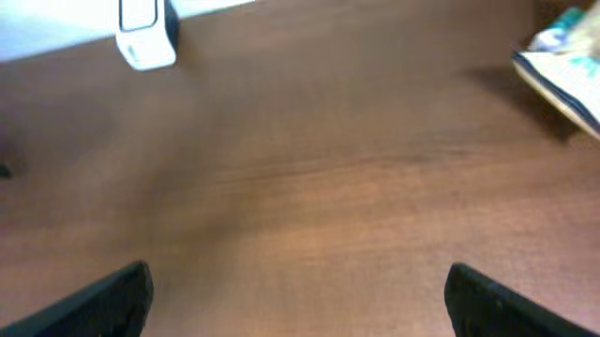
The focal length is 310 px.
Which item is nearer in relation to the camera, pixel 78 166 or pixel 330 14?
pixel 78 166

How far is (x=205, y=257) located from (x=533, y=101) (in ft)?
1.486

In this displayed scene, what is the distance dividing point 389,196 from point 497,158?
0.135 m

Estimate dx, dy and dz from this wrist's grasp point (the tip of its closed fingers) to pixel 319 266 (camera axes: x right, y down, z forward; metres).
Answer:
(0.024, 0.073, 0.236)

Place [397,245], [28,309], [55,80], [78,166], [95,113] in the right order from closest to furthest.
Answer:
[397,245]
[28,309]
[78,166]
[95,113]
[55,80]

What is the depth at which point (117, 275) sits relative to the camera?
7.9cm

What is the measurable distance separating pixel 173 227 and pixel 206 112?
187 mm

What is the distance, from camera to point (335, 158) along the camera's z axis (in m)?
0.393

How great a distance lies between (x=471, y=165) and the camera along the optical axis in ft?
1.170

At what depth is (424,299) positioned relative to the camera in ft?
0.977

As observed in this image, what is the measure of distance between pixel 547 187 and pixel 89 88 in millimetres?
721

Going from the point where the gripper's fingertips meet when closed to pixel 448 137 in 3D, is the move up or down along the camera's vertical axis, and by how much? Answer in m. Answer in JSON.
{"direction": "up", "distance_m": 0.073}

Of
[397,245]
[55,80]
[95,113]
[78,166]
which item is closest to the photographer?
[397,245]

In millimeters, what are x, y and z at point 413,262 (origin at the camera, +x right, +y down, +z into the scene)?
(122, 99, 316)

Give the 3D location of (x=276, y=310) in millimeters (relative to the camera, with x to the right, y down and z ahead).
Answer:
(-22, 150, 317)

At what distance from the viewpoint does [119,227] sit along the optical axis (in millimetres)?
399

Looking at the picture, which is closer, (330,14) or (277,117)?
(277,117)

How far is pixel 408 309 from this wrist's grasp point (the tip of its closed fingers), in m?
0.251

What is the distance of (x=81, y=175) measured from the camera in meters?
0.458

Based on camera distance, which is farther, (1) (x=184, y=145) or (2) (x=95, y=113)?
(2) (x=95, y=113)

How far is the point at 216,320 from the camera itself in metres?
0.322

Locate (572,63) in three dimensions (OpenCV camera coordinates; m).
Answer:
(0.289, -0.110, 0.316)

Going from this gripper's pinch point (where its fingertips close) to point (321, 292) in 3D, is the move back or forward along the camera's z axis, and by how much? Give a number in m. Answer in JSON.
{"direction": "forward", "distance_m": 0.223}

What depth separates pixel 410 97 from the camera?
42.1cm

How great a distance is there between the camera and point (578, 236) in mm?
301

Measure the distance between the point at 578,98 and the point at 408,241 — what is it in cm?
22.7

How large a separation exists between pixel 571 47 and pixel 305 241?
0.410 m
